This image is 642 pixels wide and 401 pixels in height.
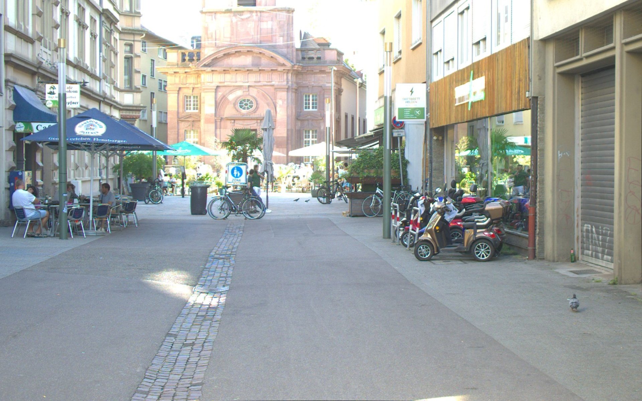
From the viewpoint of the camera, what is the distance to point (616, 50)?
52.3 feet

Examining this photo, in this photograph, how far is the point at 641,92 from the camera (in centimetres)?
1521

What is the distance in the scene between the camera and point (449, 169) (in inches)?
1223

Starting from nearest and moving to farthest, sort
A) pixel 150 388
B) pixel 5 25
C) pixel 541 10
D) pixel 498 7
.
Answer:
pixel 150 388, pixel 541 10, pixel 498 7, pixel 5 25

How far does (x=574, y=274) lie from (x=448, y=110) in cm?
1270

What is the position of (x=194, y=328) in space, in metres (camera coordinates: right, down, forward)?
(-1.31, 1.37, 11.99)

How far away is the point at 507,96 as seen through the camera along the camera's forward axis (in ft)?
72.7

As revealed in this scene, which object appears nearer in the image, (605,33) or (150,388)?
(150,388)

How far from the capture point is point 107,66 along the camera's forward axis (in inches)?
1907

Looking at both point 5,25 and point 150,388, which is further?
point 5,25

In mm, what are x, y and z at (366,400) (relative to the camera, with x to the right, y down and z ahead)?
(336, 1420, 8008)

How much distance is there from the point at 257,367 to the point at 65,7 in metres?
29.9

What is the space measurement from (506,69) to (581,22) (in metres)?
5.03

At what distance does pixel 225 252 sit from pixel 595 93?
7.78 metres

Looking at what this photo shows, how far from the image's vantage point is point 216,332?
11.7 metres

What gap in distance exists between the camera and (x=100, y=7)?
46163 millimetres

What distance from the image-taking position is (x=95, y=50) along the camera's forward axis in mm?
44548

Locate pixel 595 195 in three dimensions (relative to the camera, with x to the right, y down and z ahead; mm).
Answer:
(4515, -11, 18730)

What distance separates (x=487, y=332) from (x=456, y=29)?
18.3 metres

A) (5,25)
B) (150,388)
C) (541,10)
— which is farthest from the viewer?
(5,25)

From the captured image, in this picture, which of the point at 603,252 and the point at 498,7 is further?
the point at 498,7

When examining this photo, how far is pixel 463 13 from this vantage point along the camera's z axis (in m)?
27.5

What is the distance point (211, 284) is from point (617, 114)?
663 centimetres
